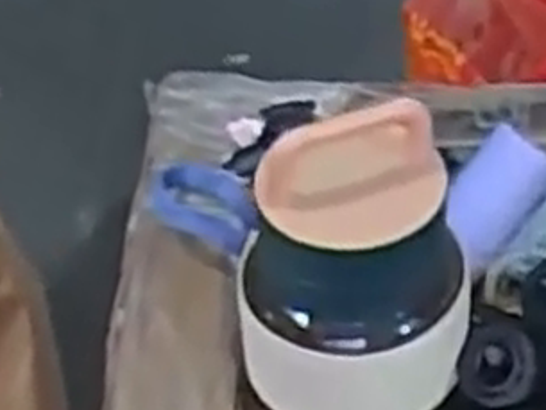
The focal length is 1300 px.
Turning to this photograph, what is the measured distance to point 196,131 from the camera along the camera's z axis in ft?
1.92

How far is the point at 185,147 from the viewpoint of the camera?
0.57 metres

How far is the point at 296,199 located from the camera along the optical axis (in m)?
0.41

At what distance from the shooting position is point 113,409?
0.47 meters

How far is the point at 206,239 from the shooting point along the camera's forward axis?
516mm

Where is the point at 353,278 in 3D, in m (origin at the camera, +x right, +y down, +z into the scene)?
(0.025, 0.023, 0.411)

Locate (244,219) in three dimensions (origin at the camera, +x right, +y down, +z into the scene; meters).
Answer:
(-0.010, 0.005, 0.517)

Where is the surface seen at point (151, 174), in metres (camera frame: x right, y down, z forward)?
(-0.049, -0.013, 0.554)

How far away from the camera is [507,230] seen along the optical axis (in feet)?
1.69

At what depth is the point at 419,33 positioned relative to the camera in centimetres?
69.7

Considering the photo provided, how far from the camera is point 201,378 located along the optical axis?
0.48m

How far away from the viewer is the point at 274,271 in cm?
42.0
